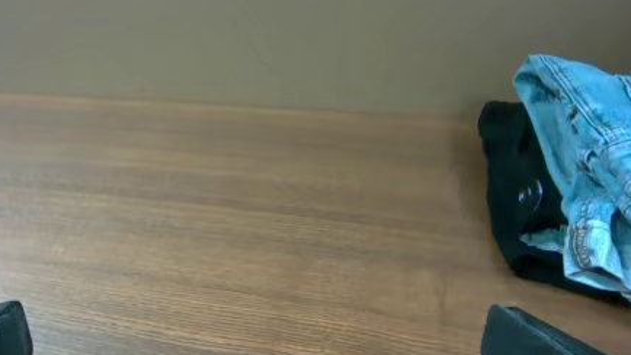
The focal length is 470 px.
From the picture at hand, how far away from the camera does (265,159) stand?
0.506 meters

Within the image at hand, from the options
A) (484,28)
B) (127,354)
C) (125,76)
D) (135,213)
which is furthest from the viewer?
(125,76)

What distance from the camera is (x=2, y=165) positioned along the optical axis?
1.570 feet

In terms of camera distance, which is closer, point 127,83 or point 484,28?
point 484,28

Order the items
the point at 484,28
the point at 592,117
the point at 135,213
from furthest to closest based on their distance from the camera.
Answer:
the point at 484,28 → the point at 135,213 → the point at 592,117

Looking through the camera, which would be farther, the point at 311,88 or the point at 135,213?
the point at 311,88

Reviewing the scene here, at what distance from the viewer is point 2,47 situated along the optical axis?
24.07 inches

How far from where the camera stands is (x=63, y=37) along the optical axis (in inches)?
23.47

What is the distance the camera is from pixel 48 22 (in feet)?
1.923

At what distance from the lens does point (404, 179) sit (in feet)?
1.579

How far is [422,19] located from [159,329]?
43.7 cm

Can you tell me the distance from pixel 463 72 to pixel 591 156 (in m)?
0.276

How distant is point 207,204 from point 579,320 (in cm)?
30.0

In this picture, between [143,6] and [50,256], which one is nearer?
[50,256]

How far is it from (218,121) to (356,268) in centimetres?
30.0

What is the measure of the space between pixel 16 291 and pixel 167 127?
28.2 centimetres

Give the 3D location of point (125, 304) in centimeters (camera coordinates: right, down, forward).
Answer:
(-13.4, 9.0, 32.4)

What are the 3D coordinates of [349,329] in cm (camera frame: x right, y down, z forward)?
(2.1, 9.9, 31.8)

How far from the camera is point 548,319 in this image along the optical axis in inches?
13.25

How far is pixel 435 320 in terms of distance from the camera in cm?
32.9

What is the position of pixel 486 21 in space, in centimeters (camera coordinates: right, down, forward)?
(19.2, -17.8, 54.7)

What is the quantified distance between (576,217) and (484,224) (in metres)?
0.094

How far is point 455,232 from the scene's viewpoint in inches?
16.25
